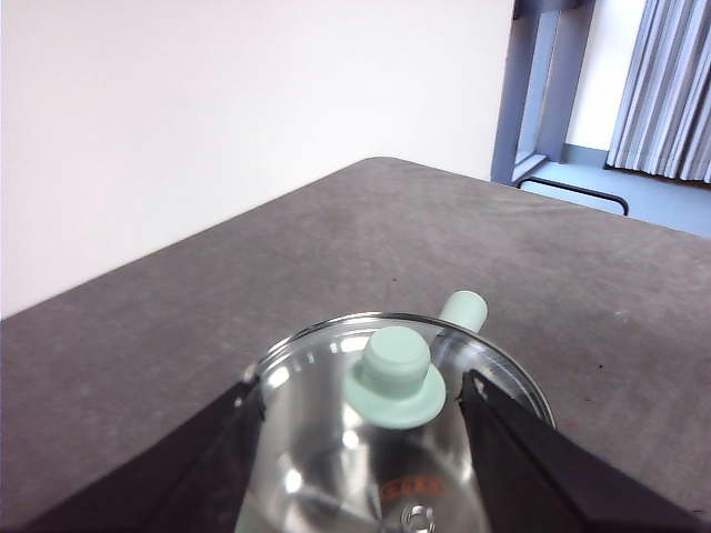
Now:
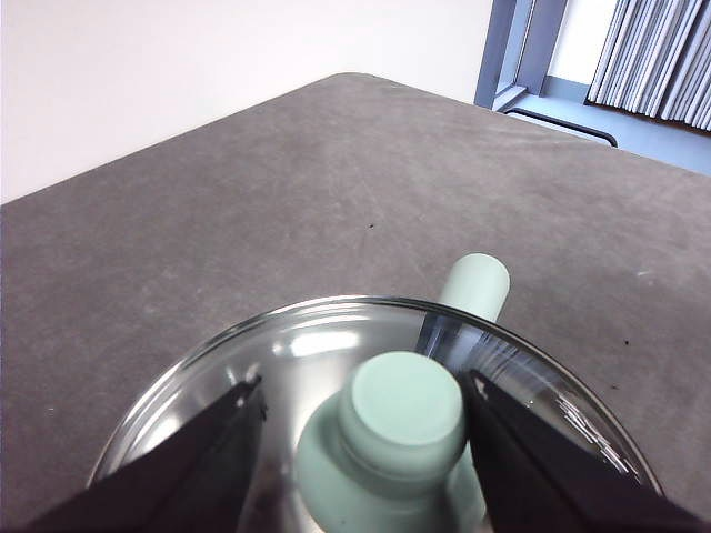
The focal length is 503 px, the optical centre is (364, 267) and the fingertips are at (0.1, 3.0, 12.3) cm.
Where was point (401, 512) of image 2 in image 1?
[399, 405]
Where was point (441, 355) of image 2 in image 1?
[431, 349]
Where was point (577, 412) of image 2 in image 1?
[508, 375]
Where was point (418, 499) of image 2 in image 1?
[407, 398]
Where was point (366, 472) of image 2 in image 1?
[381, 383]
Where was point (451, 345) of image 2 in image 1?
[440, 344]
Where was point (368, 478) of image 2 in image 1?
[379, 387]
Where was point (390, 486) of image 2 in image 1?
[392, 391]
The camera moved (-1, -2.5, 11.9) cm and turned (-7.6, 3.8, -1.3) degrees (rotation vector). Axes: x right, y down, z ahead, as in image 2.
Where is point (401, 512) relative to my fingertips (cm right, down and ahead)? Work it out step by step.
In image 1: (399, 405)
Lens distortion: small
With the camera's turn undone = (399, 405) rotated by (7.6, -3.8, 1.3) degrees = (363, 336)
Disparity in y = 336 - 512 = -176 px
Pixels from centre = 336 - 267 = 69 px
Depth = (focal length · move down - pixels from centre · move ahead) / disparity = (503 · (-2.5) - 69 · 11.9) / (-176) = (-1257.5 - 821.1) / (-176) = -2078.6 / (-176) = 11.8 cm
Right of the camera = (x - centre x) · depth / focal length = (401 - 364) · 11.8 / 503 = 0.9 cm
Down from the camera = (y - centre y) · depth / focal length = (512 - 267) · 11.8 / 503 = 5.7 cm
Offset = (right, down, depth) - fingertips = (0.9, 5.7, 11.8) - (0.1, 3.0, 12.3) = (0.8, 2.7, -0.5) cm
Between the fingers? no
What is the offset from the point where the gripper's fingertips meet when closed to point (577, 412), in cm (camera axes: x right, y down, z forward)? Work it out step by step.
In image 1: (508, 375)
Lens distortion: small
With the camera's turn undone = (508, 375) rotated by (7.6, -3.8, 1.3) degrees = (468, 308)
Disparity in x = 468 - 577 = -109 px
Pixels from centre = 468 - 364 = 104 px
Depth = (focal length · move right - pixels from centre · move ahead) / disparity = (503 · (-1) - 104 · 11.9) / (-109) = (-503 - 1237.6) / (-109) = -1740.6 / (-109) = 16.0 cm
Right of the camera = (x - centre x) · depth / focal length = (577 - 364) · 16.0 / 503 = 6.8 cm
Down from the camera = (y - centre y) · depth / focal length = (412 - 267) · 16.0 / 503 = 4.6 cm
Offset = (right, down, depth) - fingertips = (6.8, 4.6, 16.0) - (0.1, 3.0, 12.3) = (6.7, 1.6, 3.7) cm
Between the fingers? no
